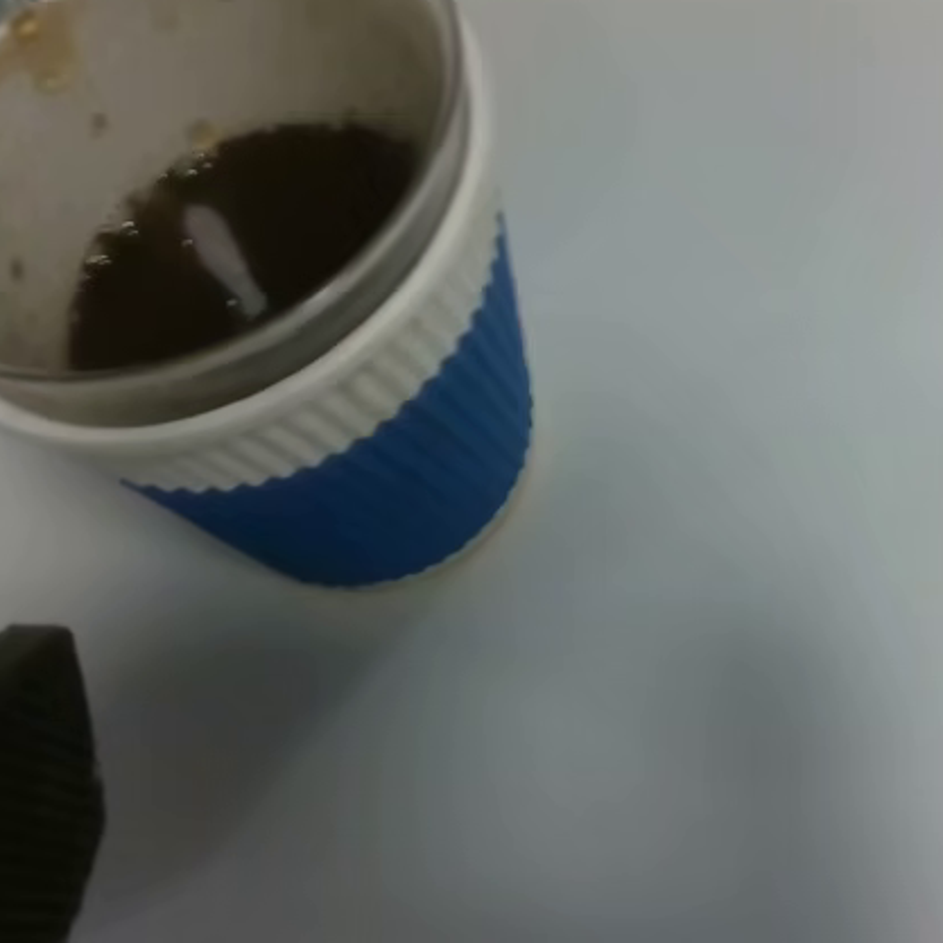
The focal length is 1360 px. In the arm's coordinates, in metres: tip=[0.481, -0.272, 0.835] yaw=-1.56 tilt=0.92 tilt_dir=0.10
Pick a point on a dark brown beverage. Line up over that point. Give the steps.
Dark brown beverage: at (243, 231)
Where the gripper would land: (726, 940)
Error right in the image ≈ -0.066 m
Error up in the image ≈ 0.094 m
Image right, in the arm's axes = (cos(yaw), sin(yaw)) = (cos(-1.56), sin(-1.56)) = (0.011, -1.000)
Image up, in the arm's axes = (-sin(yaw), cos(yaw)) = (1.000, 0.011)
Move = error right × image right + error up × image up = -0.066 × (0.011, -1.000) + 0.094 × (1.000, 0.011) = (0.093, 0.067) m
Goal = tip + move = (0.481, -0.272) + (0.093, 0.067) = (0.574, -0.205) m
Distance to move = √(0.093² + 0.067²) = 0.115 m
Lined up before moving (within 0.02 m)? 0.115 ≥ 0.02, so no
